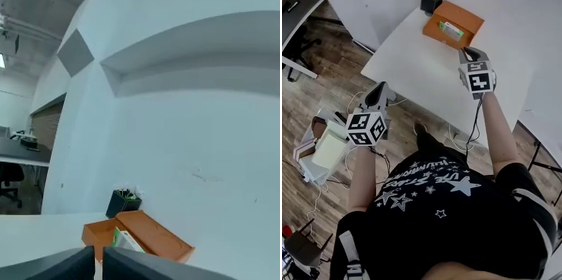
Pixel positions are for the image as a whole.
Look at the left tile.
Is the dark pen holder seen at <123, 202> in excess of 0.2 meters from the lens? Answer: yep
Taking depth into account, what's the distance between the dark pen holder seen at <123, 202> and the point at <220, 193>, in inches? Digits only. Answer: 13.4
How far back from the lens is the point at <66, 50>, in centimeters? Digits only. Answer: 88.1
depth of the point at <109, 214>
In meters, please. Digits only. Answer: 0.539
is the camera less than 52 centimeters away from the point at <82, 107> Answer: nope
